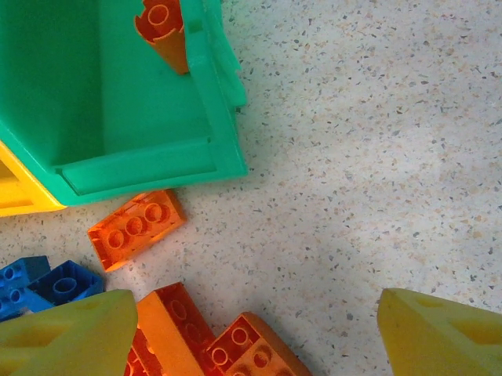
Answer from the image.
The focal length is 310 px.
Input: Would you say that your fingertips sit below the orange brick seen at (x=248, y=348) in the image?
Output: No.
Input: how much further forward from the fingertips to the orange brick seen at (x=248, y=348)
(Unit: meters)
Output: Approx. 0.044 m.
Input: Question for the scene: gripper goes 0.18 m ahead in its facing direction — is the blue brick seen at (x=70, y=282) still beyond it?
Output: no
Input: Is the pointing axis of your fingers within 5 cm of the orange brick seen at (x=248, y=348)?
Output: no
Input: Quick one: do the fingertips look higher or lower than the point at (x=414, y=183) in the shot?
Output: In the shot, the fingertips appear lower than the point at (x=414, y=183).
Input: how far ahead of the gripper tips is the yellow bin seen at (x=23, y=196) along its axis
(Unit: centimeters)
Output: Still 10.0 cm.
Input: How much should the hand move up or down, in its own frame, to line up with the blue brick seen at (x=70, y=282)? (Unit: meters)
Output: The gripper should go 0.070 m down.
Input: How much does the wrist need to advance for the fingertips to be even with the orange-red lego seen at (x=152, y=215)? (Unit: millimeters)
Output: 106 mm forward.
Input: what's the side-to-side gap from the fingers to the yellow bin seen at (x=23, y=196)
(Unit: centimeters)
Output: Should be 14.4 cm left.
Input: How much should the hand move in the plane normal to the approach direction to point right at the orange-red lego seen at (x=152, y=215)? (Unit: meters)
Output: It's 0.067 m left and 0.031 m down.
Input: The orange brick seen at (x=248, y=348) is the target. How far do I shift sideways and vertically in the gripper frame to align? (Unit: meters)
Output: Move 0.004 m left and 0.080 m down.
